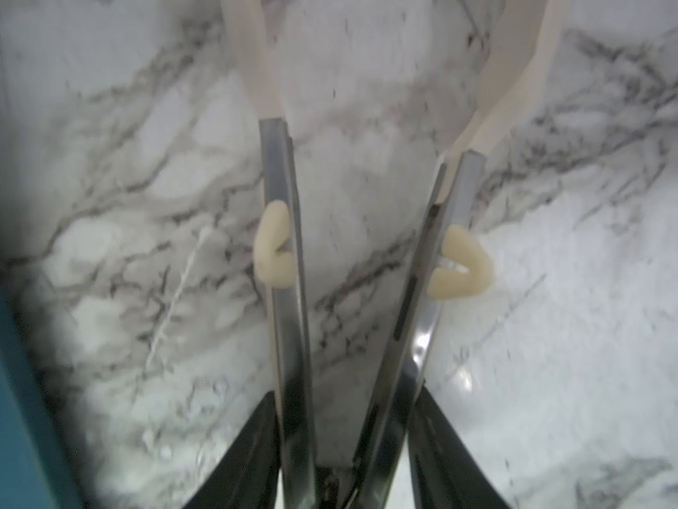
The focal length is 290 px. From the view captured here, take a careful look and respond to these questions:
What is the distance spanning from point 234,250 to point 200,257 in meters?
0.01

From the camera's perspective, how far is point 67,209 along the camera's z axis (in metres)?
0.10

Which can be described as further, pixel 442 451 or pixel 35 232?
pixel 35 232

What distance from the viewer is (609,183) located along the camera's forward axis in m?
0.10

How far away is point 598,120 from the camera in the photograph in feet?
0.32

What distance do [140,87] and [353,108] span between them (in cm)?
7.0

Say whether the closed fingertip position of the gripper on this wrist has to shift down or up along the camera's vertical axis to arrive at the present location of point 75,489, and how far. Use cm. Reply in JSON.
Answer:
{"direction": "down", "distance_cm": 2.5}

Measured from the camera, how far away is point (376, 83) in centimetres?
9.5

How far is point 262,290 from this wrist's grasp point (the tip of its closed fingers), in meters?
0.05

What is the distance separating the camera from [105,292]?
0.10 metres

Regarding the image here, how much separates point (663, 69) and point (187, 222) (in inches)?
6.88

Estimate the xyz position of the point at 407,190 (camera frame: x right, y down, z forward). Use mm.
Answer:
(24, -21, 97)

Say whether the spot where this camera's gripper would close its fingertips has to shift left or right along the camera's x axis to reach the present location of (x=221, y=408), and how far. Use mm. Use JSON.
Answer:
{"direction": "left", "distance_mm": 43}

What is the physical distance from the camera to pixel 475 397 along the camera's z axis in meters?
0.10

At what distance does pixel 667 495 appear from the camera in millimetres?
108

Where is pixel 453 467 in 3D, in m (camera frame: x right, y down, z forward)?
(0.026, 0.045, 0.066)

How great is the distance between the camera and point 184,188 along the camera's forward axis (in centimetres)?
9.5

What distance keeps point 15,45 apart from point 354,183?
115mm

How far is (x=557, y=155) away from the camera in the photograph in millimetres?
99

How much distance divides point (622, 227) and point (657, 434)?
74 mm

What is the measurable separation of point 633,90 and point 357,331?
126 mm

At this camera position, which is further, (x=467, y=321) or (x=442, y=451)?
(x=467, y=321)

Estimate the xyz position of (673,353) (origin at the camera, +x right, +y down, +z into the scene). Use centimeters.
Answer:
(12.5, 3.4, 10.5)

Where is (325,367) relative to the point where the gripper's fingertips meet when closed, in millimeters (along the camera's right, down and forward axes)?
(-7, -11, 4)
